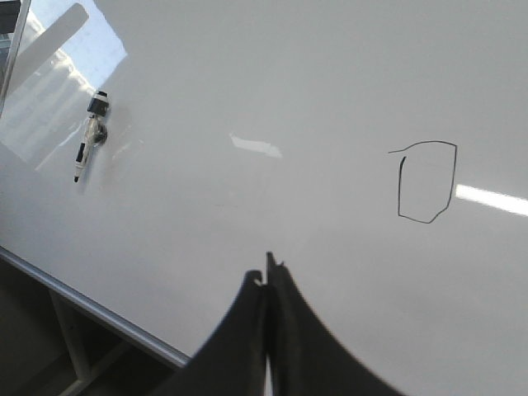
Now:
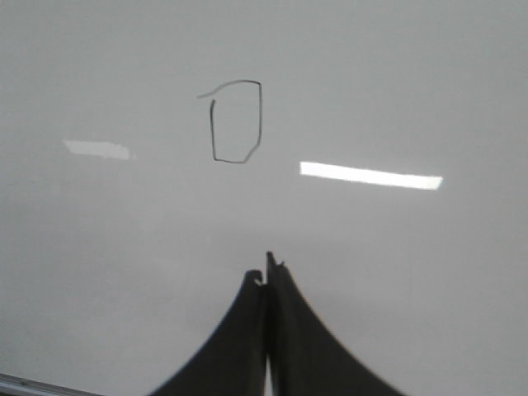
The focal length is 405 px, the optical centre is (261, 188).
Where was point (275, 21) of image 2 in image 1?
[483, 85]
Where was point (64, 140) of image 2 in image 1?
[264, 176]
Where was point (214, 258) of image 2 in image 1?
[385, 309]
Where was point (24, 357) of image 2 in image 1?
hidden
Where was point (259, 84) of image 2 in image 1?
[455, 146]
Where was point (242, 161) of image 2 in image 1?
[428, 222]
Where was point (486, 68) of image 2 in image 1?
out of view
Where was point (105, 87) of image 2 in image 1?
[303, 134]
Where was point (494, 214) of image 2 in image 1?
out of view
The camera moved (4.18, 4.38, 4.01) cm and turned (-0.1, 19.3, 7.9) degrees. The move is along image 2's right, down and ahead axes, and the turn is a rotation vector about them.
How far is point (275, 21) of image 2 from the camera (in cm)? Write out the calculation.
Match in image 1: (483, 85)
Lens distortion: small
With the camera's turn undone = (483, 85) rotated by (0.1, -19.3, -7.9) degrees = (315, 78)
Parallax in y = 78 - 21 = 57 px
Pixels from centre = 78 - 188 = -110 px
Depth = (focal length · move down - pixels from centre · move ahead) / parallax = (405 · 4.38 - (-110) · 4.01) / 57 = (1773.9 - (-441.1)) / 57 = 2215 / 57 = 38.9 cm
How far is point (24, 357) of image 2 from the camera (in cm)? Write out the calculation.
Match in image 1: hidden, so can't triangulate
Depth by eye ≈ 40.8 cm
